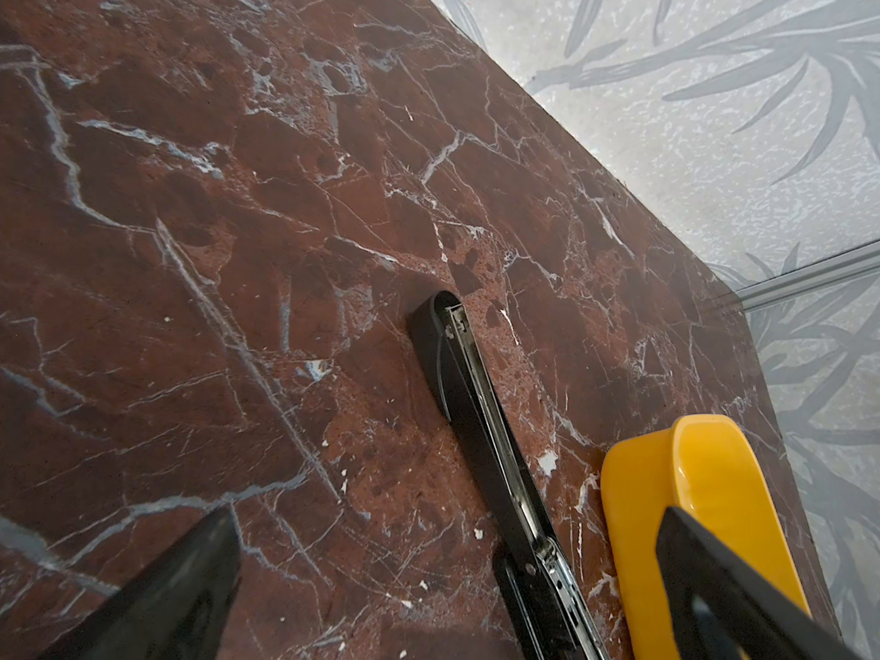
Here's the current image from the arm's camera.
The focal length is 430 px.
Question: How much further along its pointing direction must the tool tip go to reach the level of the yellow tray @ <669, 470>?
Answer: 5.1 in

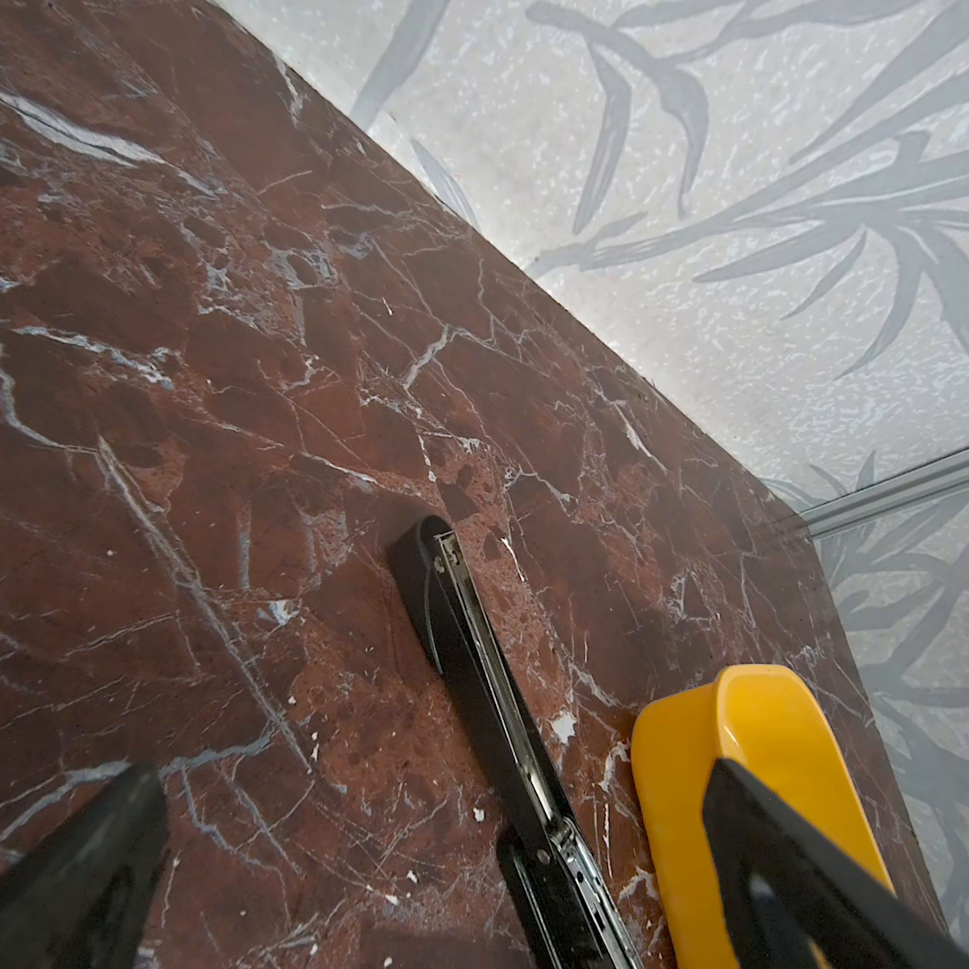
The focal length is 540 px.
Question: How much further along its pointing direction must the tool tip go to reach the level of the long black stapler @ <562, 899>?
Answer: 2.7 in

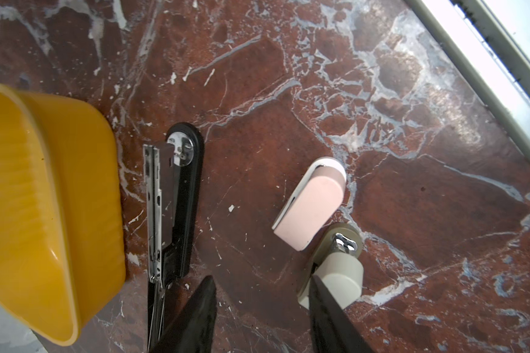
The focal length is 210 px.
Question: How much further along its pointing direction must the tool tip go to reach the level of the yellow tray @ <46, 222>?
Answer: 6.4 in

